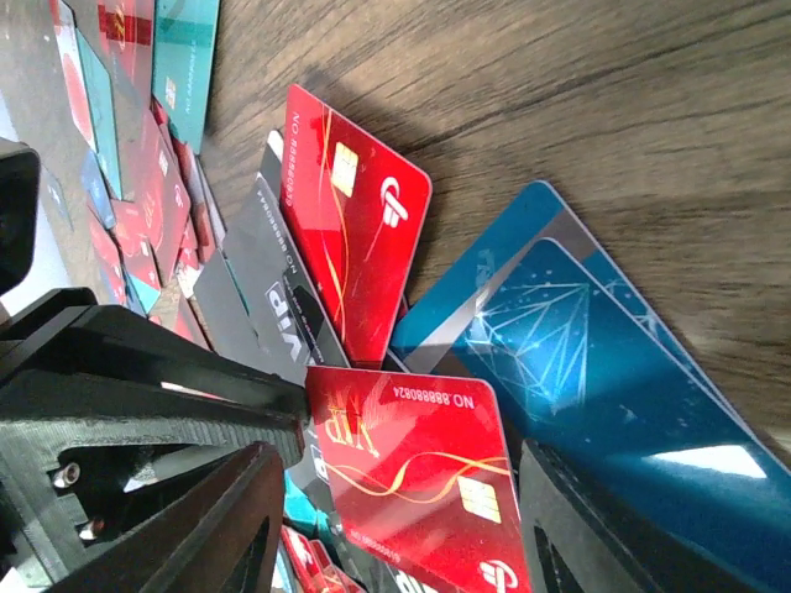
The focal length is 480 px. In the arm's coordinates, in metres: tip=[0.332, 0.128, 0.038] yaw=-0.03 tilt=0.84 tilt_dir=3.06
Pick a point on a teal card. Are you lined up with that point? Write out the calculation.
Teal card: pixel (94, 73)
Going straight down, the gripper lands at: (452, 437)
Error right in the image ≈ -0.283 m
Error up in the image ≈ 0.082 m
Image right, in the arm's axes = (cos(yaw), sin(yaw)) = (cos(-0.03), sin(-0.03)) = (1.000, -0.030)
Image up, in the arm's axes = (-sin(yaw), cos(yaw)) = (0.030, 1.000)
Move = error right · image right + error up · image up = -0.283 · (1.000, -0.030) + 0.082 · (0.030, 1.000) = (-0.281, 0.090) m
Target = tip + move = (0.332, 0.128) + (-0.281, 0.090) = (0.051, 0.218) m
Distance to move = √((-0.281)² + 0.090²) = 0.295 m
Lined up (within 0.02 m)? 0.295 ≥ 0.02, so no
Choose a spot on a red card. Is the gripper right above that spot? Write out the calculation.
Red card: pixel (352, 197)
Going straight down, the gripper lands at: (452, 437)
Error right in the image ≈ -0.038 m
Error up in the image ≈ 0.046 m
Image right, in the arm's axes = (cos(yaw), sin(yaw)) = (cos(-0.03), sin(-0.03)) = (1.000, -0.030)
Image up, in the arm's axes = (-sin(yaw), cos(yaw)) = (0.030, 1.000)
Move = error right · image right + error up · image up = -0.038 · (1.000, -0.030) + 0.046 · (0.030, 1.000) = (-0.037, 0.047) m
Target = tip + move = (0.332, 0.128) + (-0.037, 0.047) = (0.295, 0.175) m
Distance to move = √((-0.037)² + 0.047²) = 0.060 m
Lined up (within 0.02 m)? 0.060 ≥ 0.02, so no
